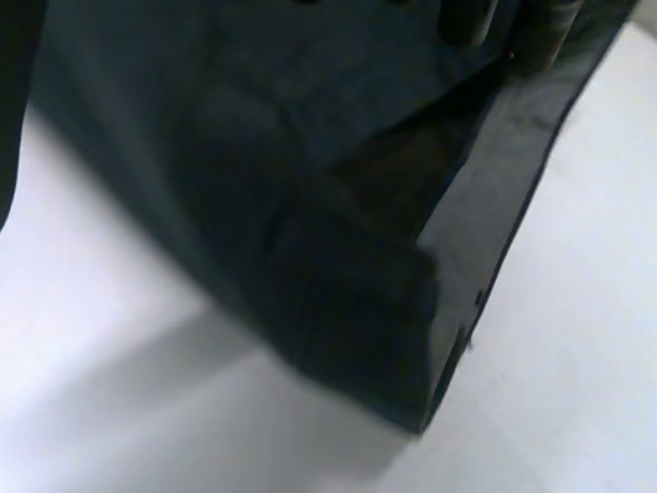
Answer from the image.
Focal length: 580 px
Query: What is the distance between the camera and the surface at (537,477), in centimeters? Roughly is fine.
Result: Approx. 25 centimeters
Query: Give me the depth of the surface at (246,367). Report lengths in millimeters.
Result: Approx. 229 millimeters
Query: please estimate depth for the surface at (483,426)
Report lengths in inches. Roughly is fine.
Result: Approx. 10 inches
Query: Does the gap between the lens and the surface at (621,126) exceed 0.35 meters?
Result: Yes
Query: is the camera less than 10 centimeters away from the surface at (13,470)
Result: No
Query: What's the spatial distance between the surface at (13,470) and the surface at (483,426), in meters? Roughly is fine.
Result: Approx. 0.18 meters
